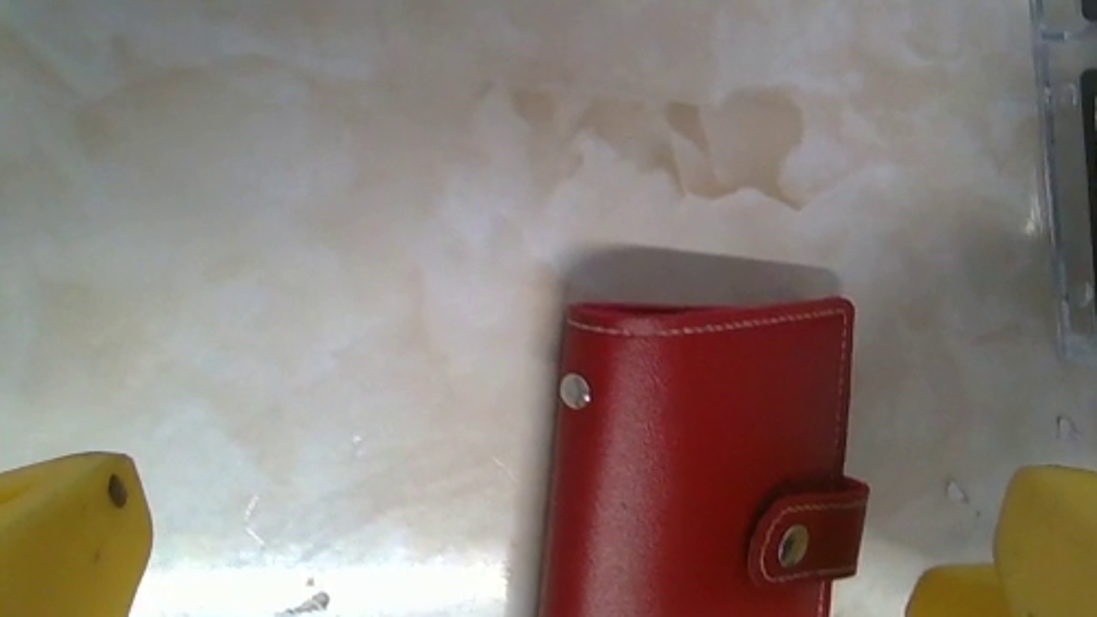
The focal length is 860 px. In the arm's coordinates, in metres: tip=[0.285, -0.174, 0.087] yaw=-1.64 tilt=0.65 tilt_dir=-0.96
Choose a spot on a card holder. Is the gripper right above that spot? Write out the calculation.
Card holder: at (703, 522)
Going straight down, the gripper lands at: (366, 351)
Error right in the picture ≈ 0.064 m
Error up in the picture ≈ -0.039 m
Picture right, in the arm's axes = (cos(yaw), sin(yaw)) = (cos(-1.64), sin(-1.64)) = (-0.069, -0.998)
Picture up, in the arm's axes = (-sin(yaw), cos(yaw)) = (0.998, -0.069)
Move = error right × picture right + error up × picture up = 0.064 × (-0.069, -0.998) + (-0.039) × (0.998, -0.069) = (-0.043, -0.061) m
New position = tip + move = (0.285, -0.174) + (-0.043, -0.061) = (0.242, -0.235) m
Length of the move = √((-0.043)² + (-0.061)²) = 0.075 m
Lined up (within 0.02 m)? 0.075 ≥ 0.02, so no
